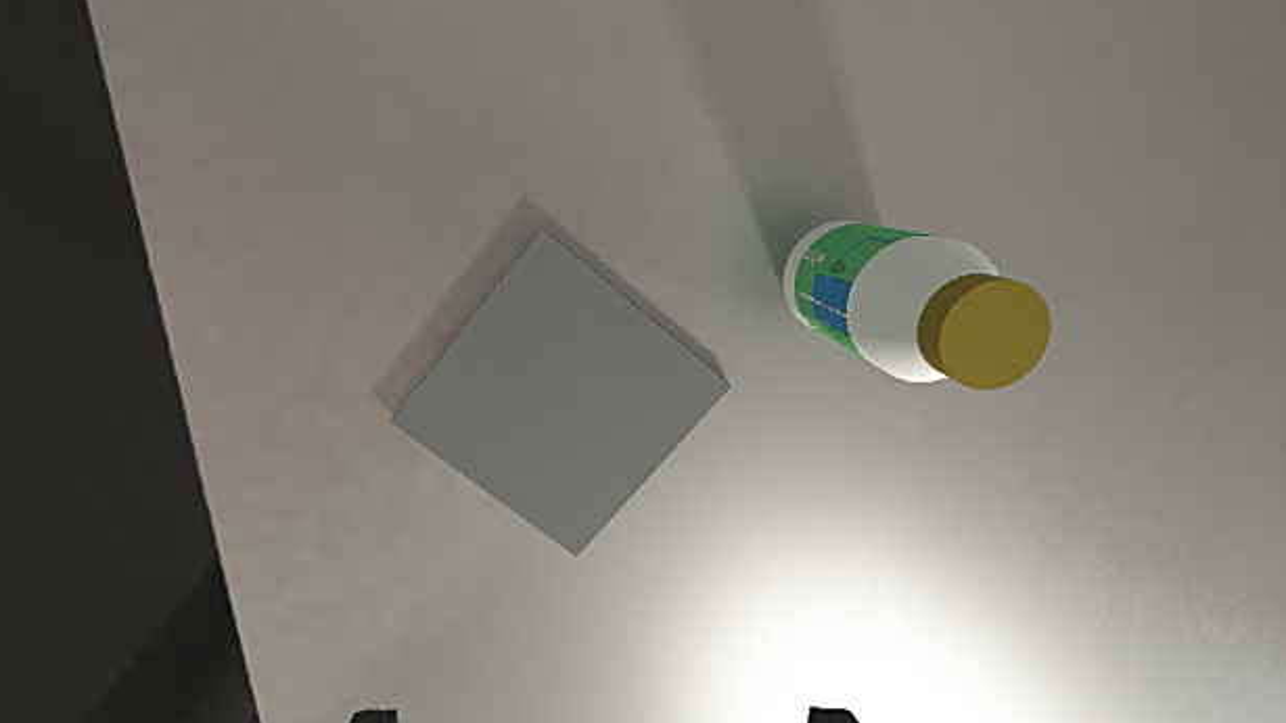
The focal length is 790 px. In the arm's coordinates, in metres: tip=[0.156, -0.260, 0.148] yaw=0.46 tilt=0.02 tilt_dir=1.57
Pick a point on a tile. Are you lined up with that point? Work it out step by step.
Tile: pixel (559, 395)
Spot straight below the gripper: (565, 393)
Error right in the picture ≈ -0.002 m
Error up in the picture ≈ -0.001 m
Picture right, in the arm's axes = (cos(yaw), sin(yaw)) = (cos(0.46), sin(0.46)) = (0.896, 0.444)
Picture up, in the arm's axes = (-sin(yaw), cos(yaw)) = (-0.444, 0.896)
Move = error right · picture right + error up · picture up = -0.002 · (0.896, 0.444) + (-0.001) · (-0.444, 0.896) = (-0.001, -0.002) m
New position = tip + move = (0.156, -0.260) + (-0.001, -0.002) = (0.155, -0.262) m
Distance to move = √((-0.001)² + (-0.002)²) = 0.002 m
Lined up (within 0.02 m)? 0.002 < 0.02, so yes
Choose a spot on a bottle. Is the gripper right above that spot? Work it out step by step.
Bottle: pixel (916, 304)
Spot straight below the gripper: (565, 393)
Error right in the picture ≈ 0.097 m
Error up in the picture ≈ 0.052 m
Picture right, in the arm's axes = (cos(yaw), sin(yaw)) = (cos(0.46), sin(0.46)) = (0.896, 0.444)
Picture up, in the arm's axes = (-sin(yaw), cos(yaw)) = (-0.444, 0.896)
Move = error right · picture right + error up · picture up = 0.097 · (0.896, 0.444) + 0.052 · (-0.444, 0.896) = (0.064, 0.090) m
New position = tip + move = (0.156, -0.260) + (0.064, 0.090) = (0.220, -0.170) m
Distance to move = √(0.064² + 0.090²) = 0.110 m
Lined up (within 0.02 m)? 0.110 ≥ 0.02, so no
